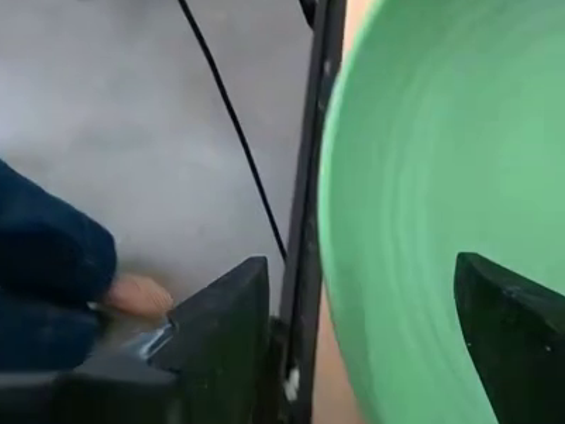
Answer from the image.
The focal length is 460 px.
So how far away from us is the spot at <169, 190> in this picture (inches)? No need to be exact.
Looks like 44in.
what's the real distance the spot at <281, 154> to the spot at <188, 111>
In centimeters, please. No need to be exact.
Around 30cm, point to point.
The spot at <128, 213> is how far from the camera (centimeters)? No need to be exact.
Approximately 111cm.
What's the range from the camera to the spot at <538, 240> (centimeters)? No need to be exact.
Maybe 16cm.
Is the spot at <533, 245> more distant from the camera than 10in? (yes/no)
No
